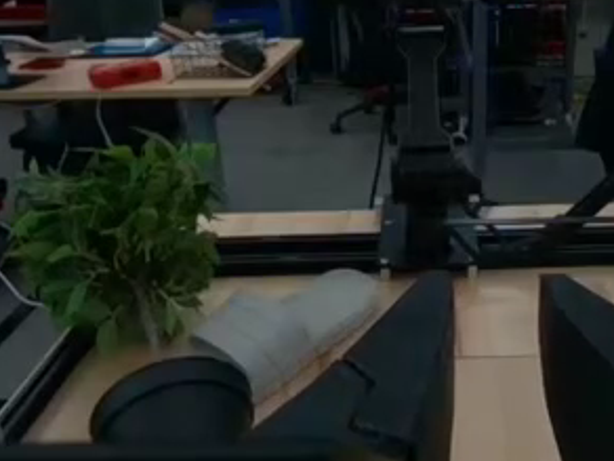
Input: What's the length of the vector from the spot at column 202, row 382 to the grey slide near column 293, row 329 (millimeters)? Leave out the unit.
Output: 168
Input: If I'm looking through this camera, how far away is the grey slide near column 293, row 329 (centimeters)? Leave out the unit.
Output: 69.0
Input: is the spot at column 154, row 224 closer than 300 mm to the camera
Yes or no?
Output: no
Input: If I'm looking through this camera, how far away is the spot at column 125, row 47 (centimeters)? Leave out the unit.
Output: 249.5
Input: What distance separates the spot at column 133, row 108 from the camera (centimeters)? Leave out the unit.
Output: 248.8
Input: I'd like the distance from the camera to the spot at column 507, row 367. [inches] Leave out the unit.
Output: 25.6
